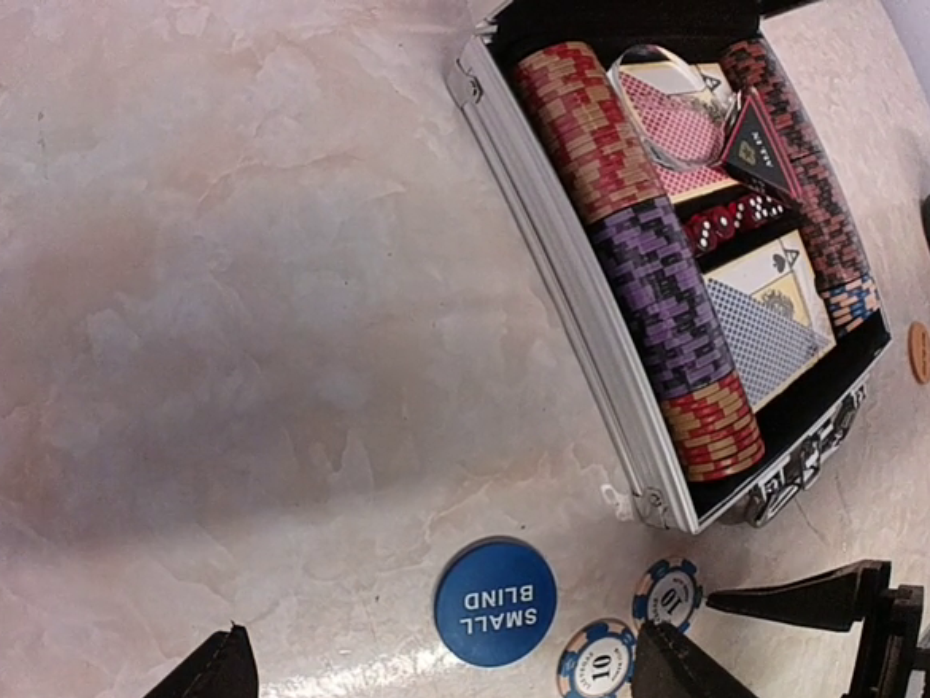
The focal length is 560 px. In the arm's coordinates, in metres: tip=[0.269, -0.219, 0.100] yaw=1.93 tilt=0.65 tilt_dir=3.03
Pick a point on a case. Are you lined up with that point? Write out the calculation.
Case: pixel (806, 422)
Going straight down, the gripper lands at: (350, 564)
Gap right in the picture ≈ 0.194 m
Gap up in the picture ≈ 0.042 m
Picture right, in the arm's axes = (cos(yaw), sin(yaw)) = (cos(1.93), sin(1.93)) = (-0.352, 0.936)
Picture up, in the arm's axes = (-sin(yaw), cos(yaw)) = (-0.936, -0.352)
Move = gap right * picture right + gap up * picture up = 0.194 * (-0.352, 0.936) + 0.042 * (-0.936, -0.352) = (-0.108, 0.167) m
Target = tip + move = (0.269, -0.219) + (-0.108, 0.167) = (0.161, -0.052) m
Length of the move = sqrt((-0.108)^2 + 0.167^2) = 0.199 m
Lined up (within 0.02 m)? 0.199 >= 0.02, so no
